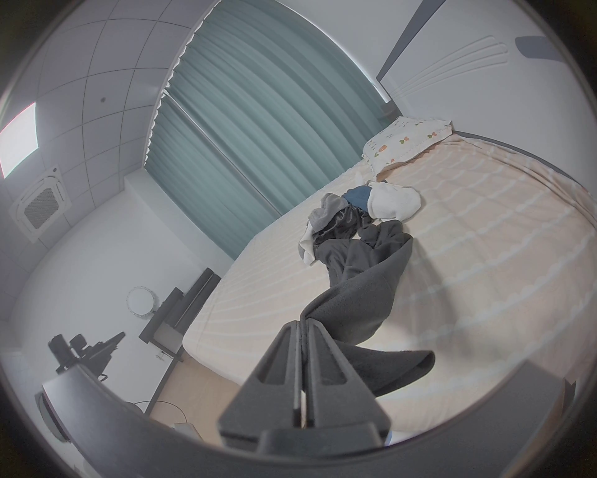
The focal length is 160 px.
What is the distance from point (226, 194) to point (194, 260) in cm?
145.5

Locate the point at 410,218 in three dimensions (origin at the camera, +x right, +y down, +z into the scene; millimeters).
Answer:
(307, -56, 381)

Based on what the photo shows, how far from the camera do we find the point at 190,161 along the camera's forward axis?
6.468 ft

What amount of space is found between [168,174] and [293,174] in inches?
90.03

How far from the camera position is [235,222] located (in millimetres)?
2497

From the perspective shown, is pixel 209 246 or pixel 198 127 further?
pixel 209 246

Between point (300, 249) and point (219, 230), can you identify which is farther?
point (219, 230)

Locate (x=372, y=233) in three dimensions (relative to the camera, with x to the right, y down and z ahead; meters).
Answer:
(0.173, -0.015, 0.356)

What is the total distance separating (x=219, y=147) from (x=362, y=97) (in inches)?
67.09

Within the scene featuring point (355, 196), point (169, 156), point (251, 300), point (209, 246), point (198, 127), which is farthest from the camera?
point (209, 246)

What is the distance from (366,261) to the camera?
29.5cm

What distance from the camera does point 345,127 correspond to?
1325 mm

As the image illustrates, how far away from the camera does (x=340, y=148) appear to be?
1.465 m

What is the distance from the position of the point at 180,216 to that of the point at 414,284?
3.458m

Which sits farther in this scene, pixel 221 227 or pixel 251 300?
pixel 221 227

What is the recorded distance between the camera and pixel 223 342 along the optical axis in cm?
59.1

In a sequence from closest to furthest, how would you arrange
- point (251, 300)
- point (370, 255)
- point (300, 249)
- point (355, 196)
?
point (370, 255) → point (355, 196) → point (300, 249) → point (251, 300)

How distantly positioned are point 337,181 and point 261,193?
3.822 feet

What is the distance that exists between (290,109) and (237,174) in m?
1.036

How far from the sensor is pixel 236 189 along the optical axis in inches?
82.60

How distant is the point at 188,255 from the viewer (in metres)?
2.643

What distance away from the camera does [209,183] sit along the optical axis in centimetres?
214.0

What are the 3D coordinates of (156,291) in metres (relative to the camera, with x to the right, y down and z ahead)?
(-2.430, 0.885, 2.140)
